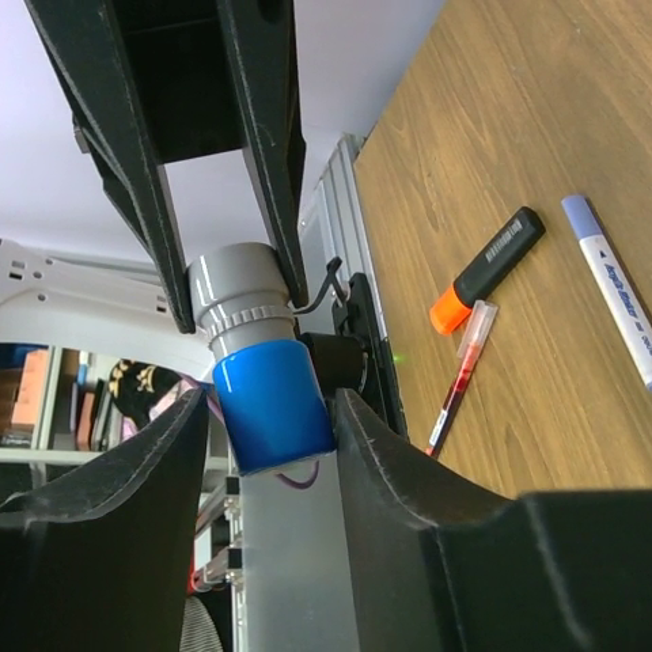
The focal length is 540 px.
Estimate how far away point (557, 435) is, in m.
0.299
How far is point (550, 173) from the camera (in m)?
0.325
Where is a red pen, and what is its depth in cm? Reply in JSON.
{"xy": [482, 318], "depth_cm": 35.8}
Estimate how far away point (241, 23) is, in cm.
13.8
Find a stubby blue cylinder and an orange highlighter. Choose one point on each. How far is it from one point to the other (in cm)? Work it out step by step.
Stubby blue cylinder: pixel (277, 420), depth ≈ 13.1 cm
Orange highlighter: pixel (522, 231), depth ≈ 32.6 cm
Offset in the image plane ≈ 16.7 cm
Depth offset = 32.6 - 13.1 = 19.5 cm
Straight-line distance = sqrt(offset in the image plane^2 + depth offset^2) = sqrt(16.7^2 + 19.5^2) = 25.7 cm
